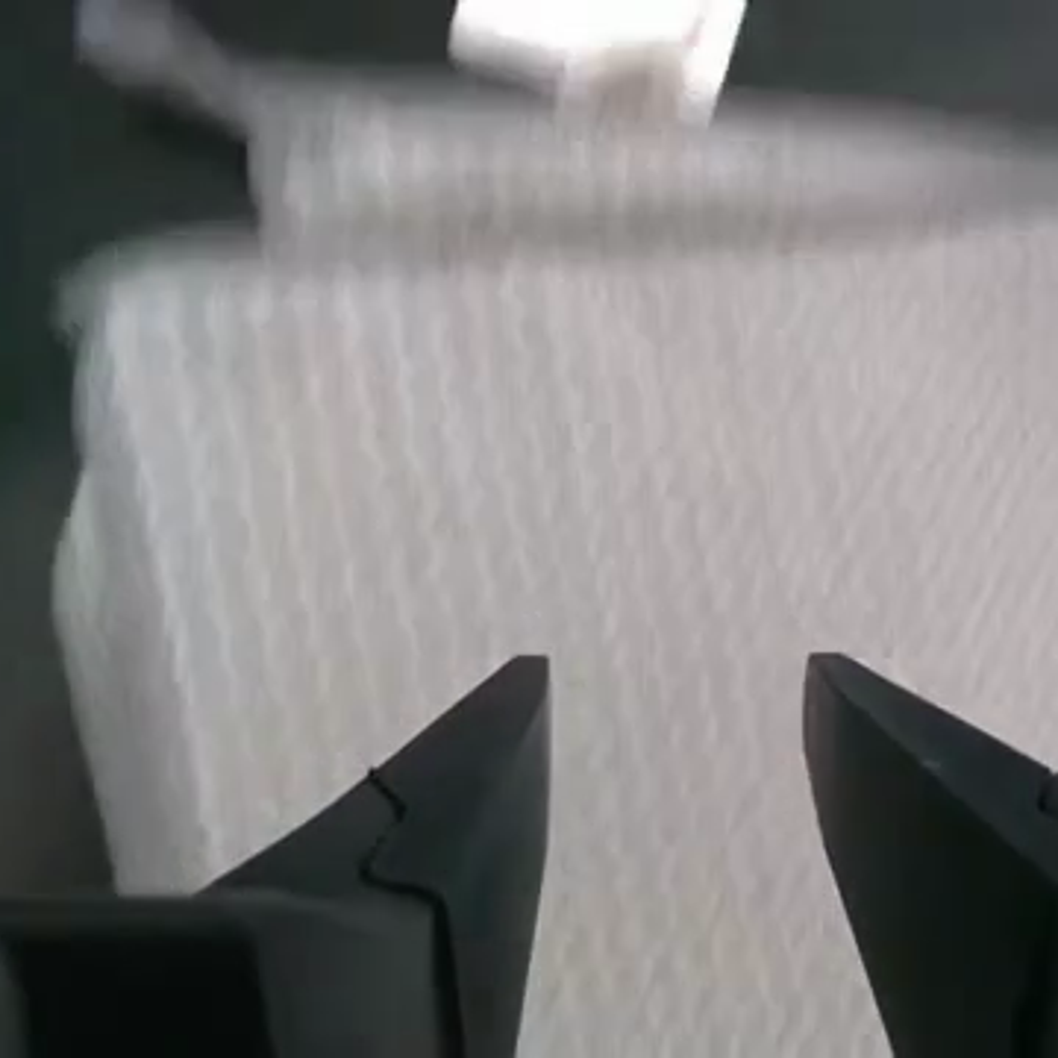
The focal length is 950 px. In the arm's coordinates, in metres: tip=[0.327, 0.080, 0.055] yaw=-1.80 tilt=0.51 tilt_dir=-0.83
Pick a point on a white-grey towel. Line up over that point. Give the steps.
White-grey towel: pixel (674, 504)
Where the gripper would land: (553, 668)
Offset right in the picture: about 0.023 m
Offset up in the picture: about 0.030 m
Picture right, in the arm's axes = (cos(yaw), sin(yaw)) = (cos(-1.80), sin(-1.80)) = (-0.227, -0.974)
Picture up, in the arm's axes = (-sin(yaw), cos(yaw)) = (0.974, -0.227)
Move = offset right * picture right + offset up * picture up = 0.023 * (-0.227, -0.974) + 0.030 * (0.974, -0.227) = (0.024, -0.029) m
Goal = tip + move = (0.327, 0.080) + (0.024, -0.029) = (0.351, 0.051) m
Distance to move = sqrt(0.024^2 + (-0.029)^2) = 0.038 m
Lined up before moving (within 0.02 m)? 0.038 >= 0.02, so no
